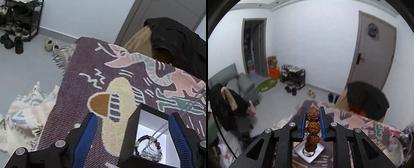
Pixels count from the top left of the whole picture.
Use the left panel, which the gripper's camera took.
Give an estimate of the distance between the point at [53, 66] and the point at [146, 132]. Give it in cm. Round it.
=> ~131 cm
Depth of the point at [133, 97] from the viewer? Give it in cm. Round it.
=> About 36 cm from the camera.
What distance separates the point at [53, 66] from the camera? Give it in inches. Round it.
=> It's roughly 56 in from the lens.
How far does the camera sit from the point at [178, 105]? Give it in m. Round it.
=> The point at [178, 105] sits about 0.40 m away.
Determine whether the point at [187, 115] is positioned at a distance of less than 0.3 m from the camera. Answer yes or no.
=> no
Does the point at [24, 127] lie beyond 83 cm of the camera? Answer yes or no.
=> no
